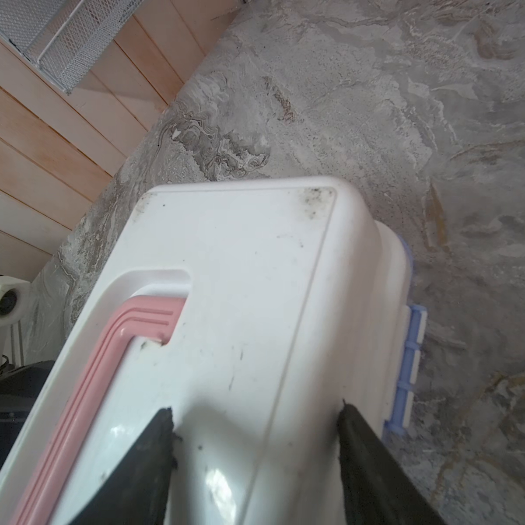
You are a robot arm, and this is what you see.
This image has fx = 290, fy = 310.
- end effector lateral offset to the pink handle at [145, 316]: 4.4 centimeters to the left
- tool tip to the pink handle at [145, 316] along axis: 4.3 centimeters
